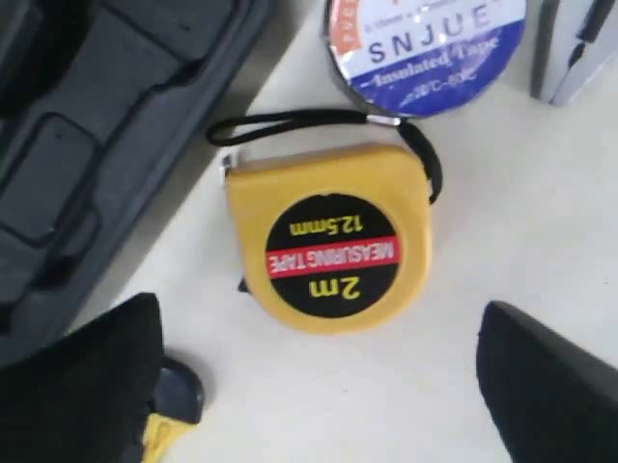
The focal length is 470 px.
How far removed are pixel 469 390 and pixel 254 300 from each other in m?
0.087

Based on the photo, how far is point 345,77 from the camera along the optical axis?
12.9 cm

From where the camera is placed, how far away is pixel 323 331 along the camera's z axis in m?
0.155

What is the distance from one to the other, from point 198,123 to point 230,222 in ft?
0.142

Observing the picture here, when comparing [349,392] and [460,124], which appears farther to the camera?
[349,392]

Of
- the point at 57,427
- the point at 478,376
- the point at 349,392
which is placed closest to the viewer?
the point at 57,427

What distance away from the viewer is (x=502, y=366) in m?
0.106

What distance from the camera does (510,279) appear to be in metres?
0.164

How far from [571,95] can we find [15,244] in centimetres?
18.0

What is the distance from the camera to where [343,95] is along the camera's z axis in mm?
147

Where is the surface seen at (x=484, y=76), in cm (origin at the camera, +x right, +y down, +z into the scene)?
(4.7, -3.6, 12.8)

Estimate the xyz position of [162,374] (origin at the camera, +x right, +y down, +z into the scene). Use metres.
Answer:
(-0.051, 0.057, 0.169)

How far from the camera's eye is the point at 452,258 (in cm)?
16.2

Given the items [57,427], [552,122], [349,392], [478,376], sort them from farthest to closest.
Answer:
[349,392]
[552,122]
[478,376]
[57,427]

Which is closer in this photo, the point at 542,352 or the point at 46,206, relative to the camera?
the point at 542,352

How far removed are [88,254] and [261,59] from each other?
78mm

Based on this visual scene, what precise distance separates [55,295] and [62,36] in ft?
0.253

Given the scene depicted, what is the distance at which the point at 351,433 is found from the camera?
0.186 m

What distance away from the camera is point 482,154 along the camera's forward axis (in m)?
0.151

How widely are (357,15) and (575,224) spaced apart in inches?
3.85

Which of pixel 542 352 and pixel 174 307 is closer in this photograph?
pixel 542 352

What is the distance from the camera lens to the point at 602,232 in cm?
15.7

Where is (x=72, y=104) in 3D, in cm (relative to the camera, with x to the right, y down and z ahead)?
(-7.2, -3.3, 14.7)
